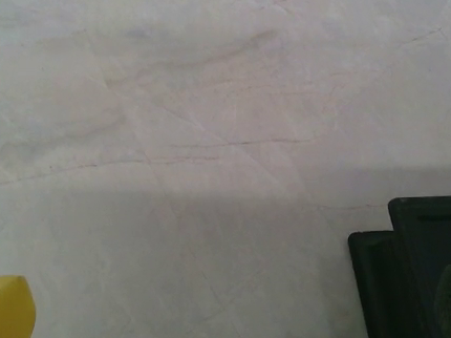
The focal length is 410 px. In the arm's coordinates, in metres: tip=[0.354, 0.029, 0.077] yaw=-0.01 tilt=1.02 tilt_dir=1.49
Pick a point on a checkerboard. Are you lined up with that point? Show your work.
Checkerboard: at (425, 233)
Going straight down, the gripper lands at: (216, 334)
Error right in the picture: about 0.072 m
Error up in the picture: about 0.030 m
Picture right, in the arm's axes = (cos(yaw), sin(yaw)) = (cos(-0.01), sin(-0.01)) = (1.000, -0.010)
Picture up, in the arm's axes = (-sin(yaw), cos(yaw)) = (0.010, 1.000)
Move = error right * picture right + error up * picture up = 0.072 * (1.000, -0.010) + 0.030 * (0.010, 1.000) = (0.072, 0.029) m
Goal = tip + move = (0.354, 0.029) + (0.072, 0.029) = (0.426, 0.058) m
Length of the move = sqrt(0.072^2 + 0.029^2) = 0.078 m
Lined up (within 0.02 m)? 0.078 >= 0.02, so no
